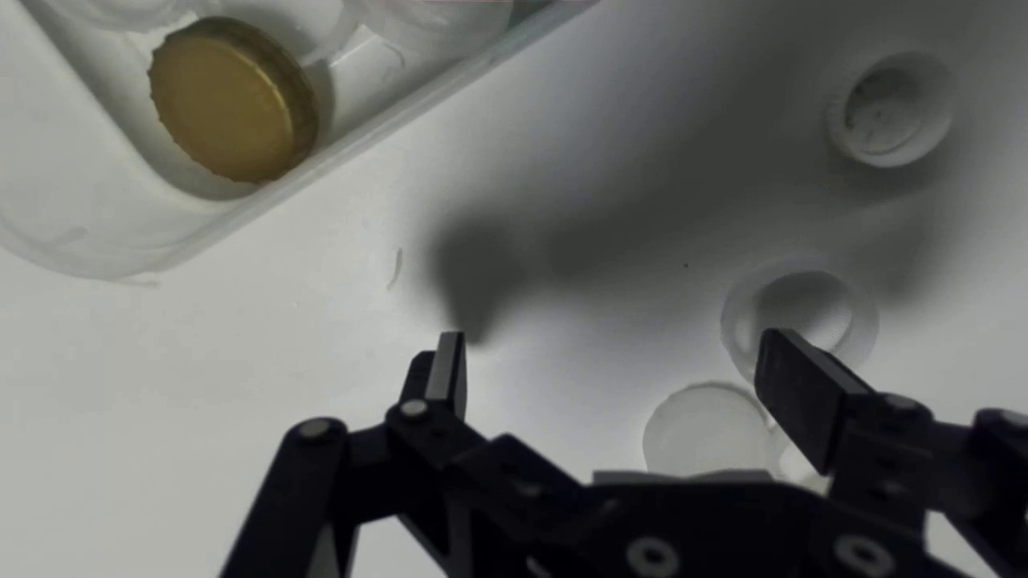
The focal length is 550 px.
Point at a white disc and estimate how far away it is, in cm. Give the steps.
Position in the image: (707, 425)
Edge pixels: (644, 429), (770, 429)
Apparent size = 770 − 644 = 126 px
Real size ≈ 4.0 cm
Distance = focal length × real size / apparent size = 550 × 4.0 / 126 = 17.5 cm
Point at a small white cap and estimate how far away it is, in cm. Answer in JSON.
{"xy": [891, 111], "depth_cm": 14.1}
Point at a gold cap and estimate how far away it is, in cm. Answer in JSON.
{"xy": [233, 99], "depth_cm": 13.1}
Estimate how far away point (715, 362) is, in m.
0.170
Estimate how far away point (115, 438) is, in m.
0.192
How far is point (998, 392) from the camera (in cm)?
16.8
